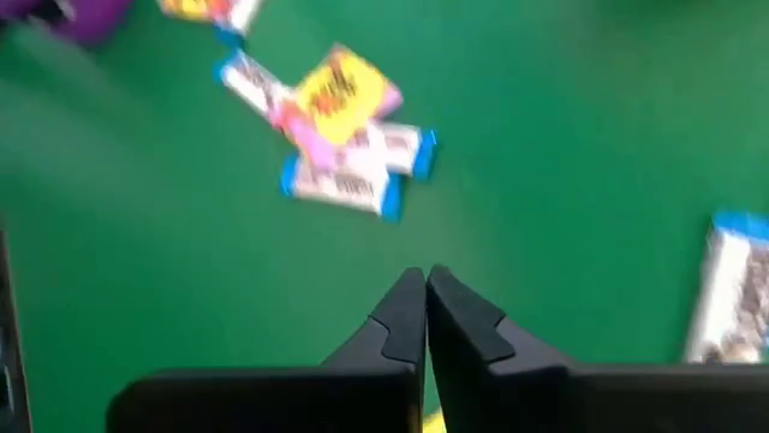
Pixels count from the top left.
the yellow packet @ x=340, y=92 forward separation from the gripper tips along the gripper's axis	21.5 centimetres
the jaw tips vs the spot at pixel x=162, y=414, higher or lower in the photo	higher
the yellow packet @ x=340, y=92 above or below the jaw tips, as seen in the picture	above
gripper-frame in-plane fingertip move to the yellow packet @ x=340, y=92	left 5.0 centimetres, up 4.1 centimetres
